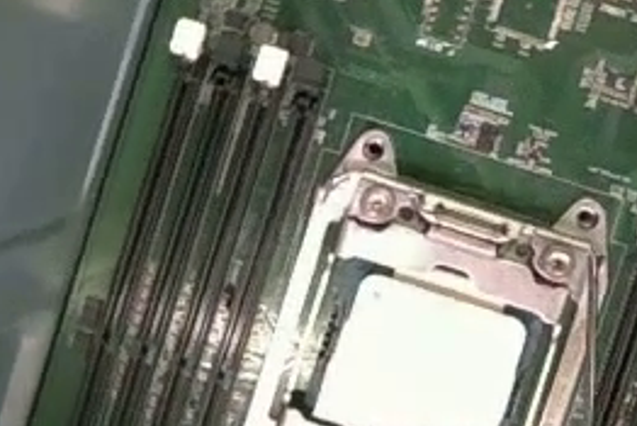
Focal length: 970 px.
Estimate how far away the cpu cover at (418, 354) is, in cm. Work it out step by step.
Actual size ≈ 7.6 cm
Edges: (281, 313), (572, 401)
Size in pixels = √((572 - 281)² + (401 - 313)²) = 304 px
Depth = focal length × actual size / size in pixels = 970 × 7.6 / 304 = 24.2 cm
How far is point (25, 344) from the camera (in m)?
0.23
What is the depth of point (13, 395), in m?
0.24
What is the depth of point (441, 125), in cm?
24.2
